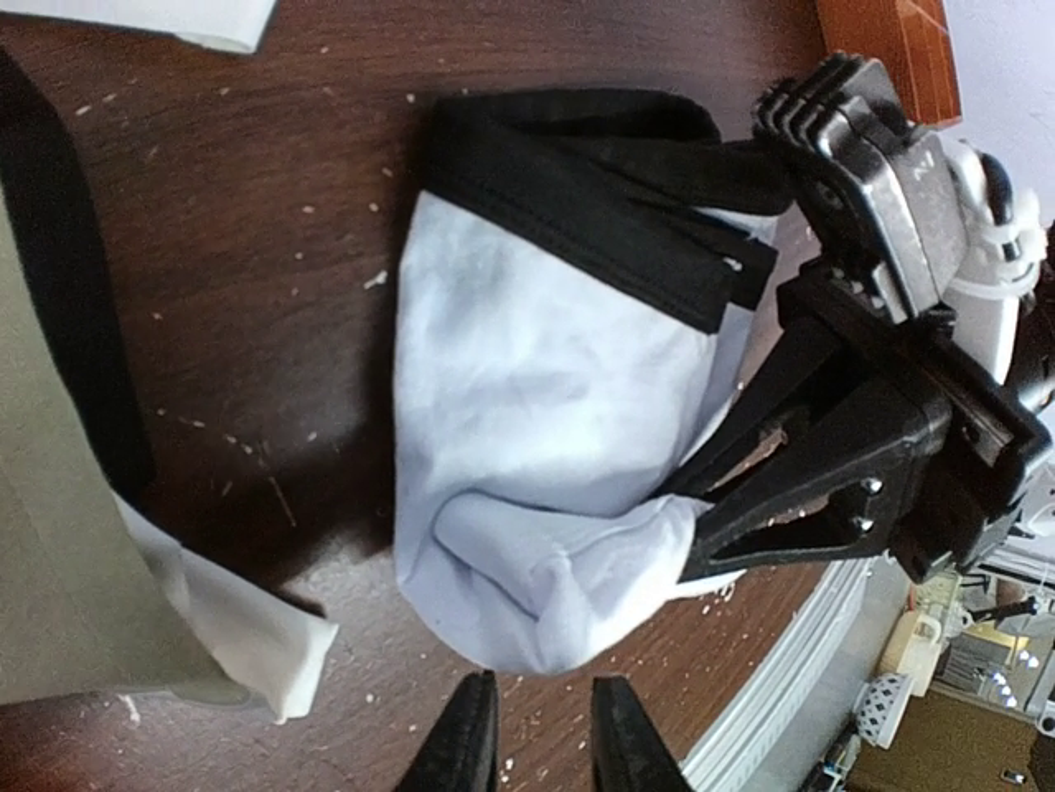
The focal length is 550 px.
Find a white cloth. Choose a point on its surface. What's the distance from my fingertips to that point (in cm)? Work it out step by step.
Where the fingertips would meet: at (548, 695), depth ≈ 9.3 cm
White cloth: at (554, 396), depth ≈ 12.4 cm
Ahead = object depth - fingertip depth = 12.4 - 9.3 = 3.1 cm
Right of the fingertips ≈ 0.2 cm
Down from the fingertips ≈ -5.6 cm
Total distance = √(ahead² + right² + down²) = √(3.1² + 0.2² + (-5.6)²) = 6.4 cm
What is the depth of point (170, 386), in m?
0.087
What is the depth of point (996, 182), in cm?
7.9
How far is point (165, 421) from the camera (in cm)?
8.7
